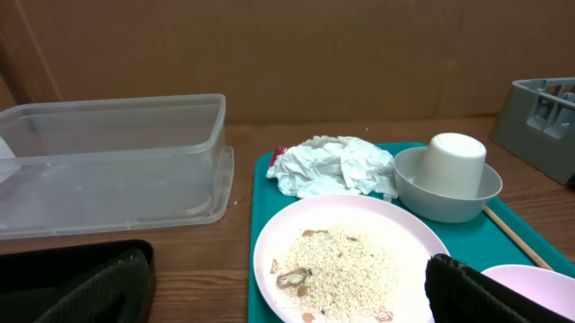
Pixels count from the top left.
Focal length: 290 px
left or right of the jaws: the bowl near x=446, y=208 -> Looks like right.
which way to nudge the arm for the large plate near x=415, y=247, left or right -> Going by the photo, right.
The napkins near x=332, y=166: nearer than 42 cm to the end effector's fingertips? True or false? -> true
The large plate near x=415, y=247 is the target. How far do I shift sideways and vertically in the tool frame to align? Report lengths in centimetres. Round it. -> You'd move 13 cm to the right and 13 cm down.
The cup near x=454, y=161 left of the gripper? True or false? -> false
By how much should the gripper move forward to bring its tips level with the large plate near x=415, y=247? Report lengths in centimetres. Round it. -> About 16 cm along the axis.
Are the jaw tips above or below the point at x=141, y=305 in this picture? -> The jaw tips appear above the point at x=141, y=305 in the picture.
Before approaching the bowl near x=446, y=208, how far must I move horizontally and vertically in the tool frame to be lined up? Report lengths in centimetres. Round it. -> In gripper coordinates, pointing the fingers straight at the bowl near x=446, y=208 calls for a shift of 17 cm to the right and 11 cm down.
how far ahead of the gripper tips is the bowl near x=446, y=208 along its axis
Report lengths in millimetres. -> That'd be 190 mm.
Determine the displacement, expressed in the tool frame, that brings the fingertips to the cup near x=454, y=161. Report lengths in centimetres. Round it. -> The hand-frame displacement from the fingertips to the cup near x=454, y=161 is 18 cm to the right, 6 cm down and 21 cm forward.
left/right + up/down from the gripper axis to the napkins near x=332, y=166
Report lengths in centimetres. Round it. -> The alignment correction needed for the napkins near x=332, y=166 in the gripper's own frame is 6 cm to the right and 11 cm down.
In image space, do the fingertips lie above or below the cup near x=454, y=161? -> The fingertips appear below the cup near x=454, y=161 in the picture.
